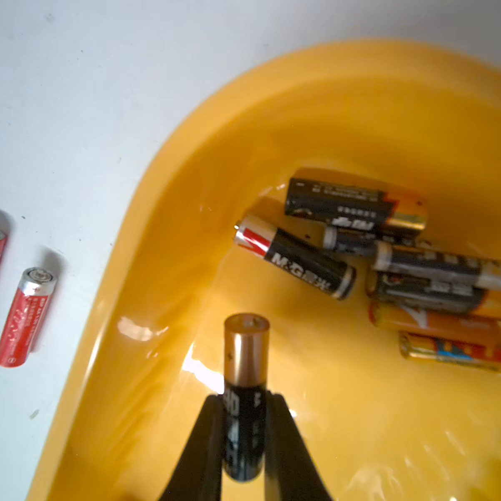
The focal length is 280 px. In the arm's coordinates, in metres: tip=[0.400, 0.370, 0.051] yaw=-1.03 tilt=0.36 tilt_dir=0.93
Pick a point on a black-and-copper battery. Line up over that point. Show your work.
Black-and-copper battery: pixel (246, 347)
Going straight down, the gripper lands at: (241, 408)
Offset right in the image ~ 0.003 m
Offset up in the image ~ 0.026 m
Image right, in the arm's axes = (cos(yaw), sin(yaw)) = (cos(-1.03), sin(-1.03)) = (0.515, -0.857)
Image up, in the arm's axes = (-sin(yaw), cos(yaw)) = (0.857, 0.515)
Move = offset right * image right + offset up * image up = 0.003 * (0.515, -0.857) + 0.026 * (0.857, 0.515) = (0.024, 0.011) m
Target = tip + move = (0.400, 0.370) + (0.024, 0.011) = (0.424, 0.381) m
Length of the move = sqrt(0.024**2 + 0.011**2) = 0.026 m
Already lined up (within 0.02 m)? 0.026 >= 0.02, so no
